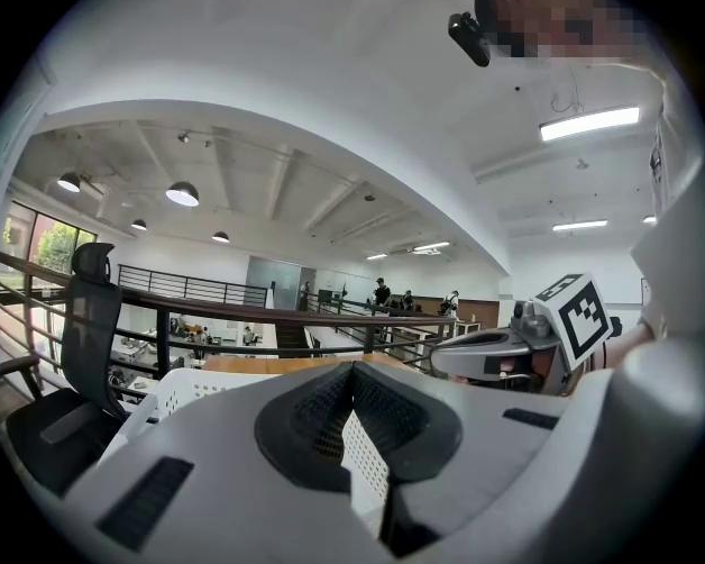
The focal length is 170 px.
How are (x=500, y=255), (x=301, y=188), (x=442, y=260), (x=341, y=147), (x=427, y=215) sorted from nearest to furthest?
(x=341, y=147)
(x=427, y=215)
(x=500, y=255)
(x=301, y=188)
(x=442, y=260)

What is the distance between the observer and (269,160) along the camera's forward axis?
2.929 m

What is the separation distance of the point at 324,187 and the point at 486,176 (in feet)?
11.248

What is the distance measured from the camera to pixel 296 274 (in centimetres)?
684.7

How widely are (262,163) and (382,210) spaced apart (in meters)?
3.174

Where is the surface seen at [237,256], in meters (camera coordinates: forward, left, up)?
(5.413, 4.178, 0.913)

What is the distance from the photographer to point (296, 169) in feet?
10.633

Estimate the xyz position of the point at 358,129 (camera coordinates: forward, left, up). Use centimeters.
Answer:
(109.1, -5.3, 123.2)

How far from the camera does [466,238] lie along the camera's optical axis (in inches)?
84.49

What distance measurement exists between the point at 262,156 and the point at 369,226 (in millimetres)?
3421

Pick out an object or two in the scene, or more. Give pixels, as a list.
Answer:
- basket [185,394]

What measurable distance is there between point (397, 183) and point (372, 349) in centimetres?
138.5

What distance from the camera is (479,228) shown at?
231.0cm

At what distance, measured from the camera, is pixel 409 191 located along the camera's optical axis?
1409 mm

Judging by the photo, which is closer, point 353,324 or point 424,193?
point 353,324

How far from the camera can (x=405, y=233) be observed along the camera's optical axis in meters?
5.280

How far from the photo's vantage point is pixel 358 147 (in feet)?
3.534

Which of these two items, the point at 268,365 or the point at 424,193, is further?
the point at 424,193
